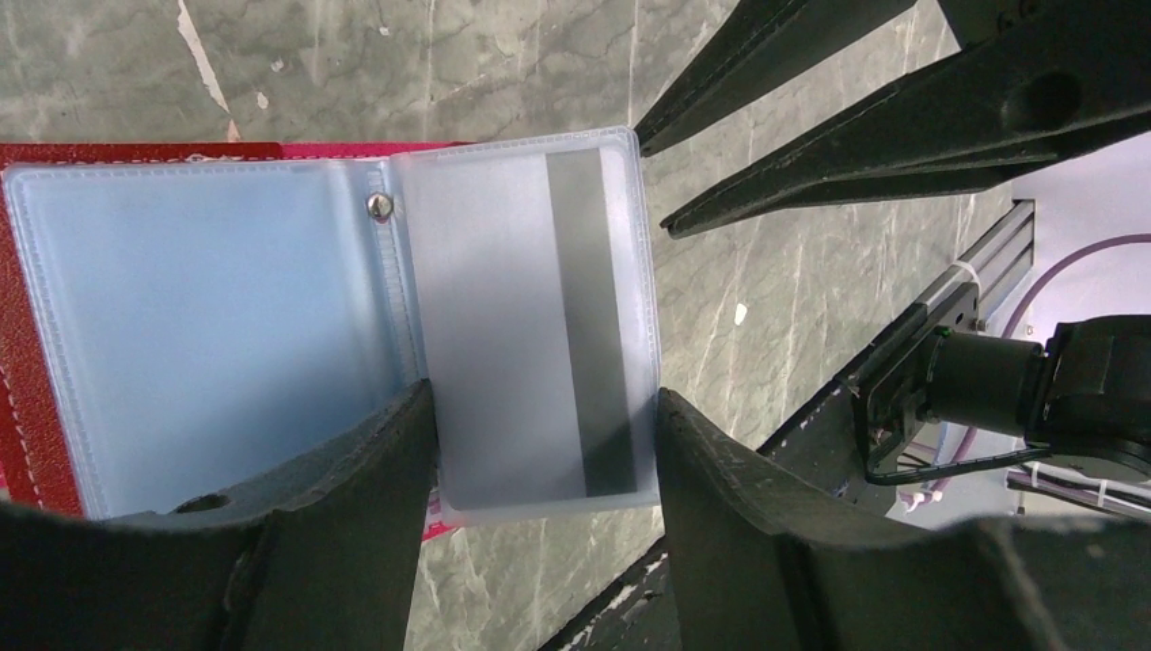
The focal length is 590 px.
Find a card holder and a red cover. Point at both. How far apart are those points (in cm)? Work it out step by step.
Card holder: at (246, 308), depth ≈ 12.7 cm
Red cover: at (34, 450), depth ≈ 10.9 cm
Offset across the image ≈ 4.1 cm
Depth offset = 12.7 - 10.9 = 1.8 cm
Total distance = √(offset across the image² + depth offset²) = √(4.1² + 1.8²) = 4.5 cm
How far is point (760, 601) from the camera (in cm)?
6.5
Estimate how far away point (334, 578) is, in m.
0.079
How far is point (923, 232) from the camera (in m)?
0.399
